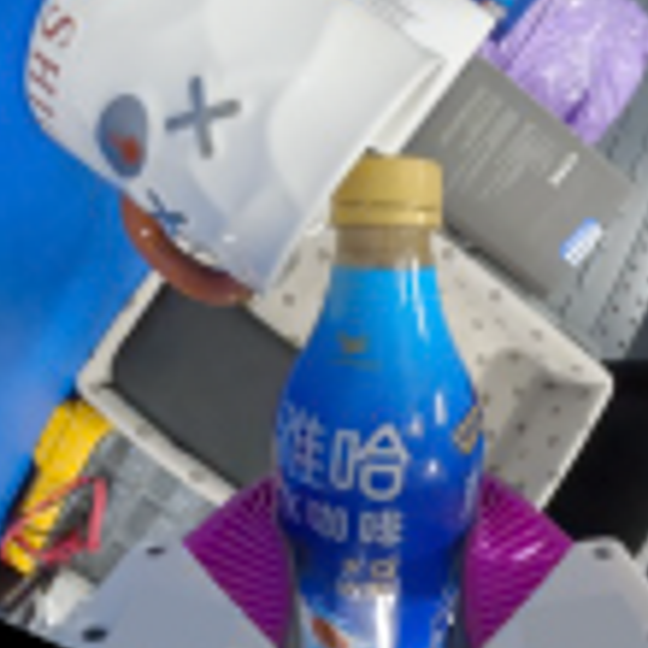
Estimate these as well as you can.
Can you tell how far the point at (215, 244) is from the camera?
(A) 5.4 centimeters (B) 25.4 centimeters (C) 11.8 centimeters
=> C
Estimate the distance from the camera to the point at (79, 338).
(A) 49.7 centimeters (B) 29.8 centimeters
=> B
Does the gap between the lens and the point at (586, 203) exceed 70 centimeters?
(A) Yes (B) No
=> B
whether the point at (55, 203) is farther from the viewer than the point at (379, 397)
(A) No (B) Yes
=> B
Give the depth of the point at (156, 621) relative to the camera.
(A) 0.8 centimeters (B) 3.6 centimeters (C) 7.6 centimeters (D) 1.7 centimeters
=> C
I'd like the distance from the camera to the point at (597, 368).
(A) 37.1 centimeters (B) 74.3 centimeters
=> A
